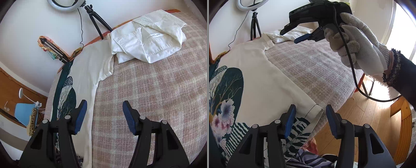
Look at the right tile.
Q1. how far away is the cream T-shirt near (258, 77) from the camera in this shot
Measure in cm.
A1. I'd say 15.1 centimetres.

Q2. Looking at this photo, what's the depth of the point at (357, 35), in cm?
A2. Its depth is about 10.4 centimetres.

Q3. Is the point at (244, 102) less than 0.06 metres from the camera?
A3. No.

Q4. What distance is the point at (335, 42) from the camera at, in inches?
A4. 5.1 inches or so.

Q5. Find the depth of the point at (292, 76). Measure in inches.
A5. Roughly 6.7 inches.

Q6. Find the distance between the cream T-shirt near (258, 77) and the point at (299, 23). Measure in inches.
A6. Close to 6.2 inches.

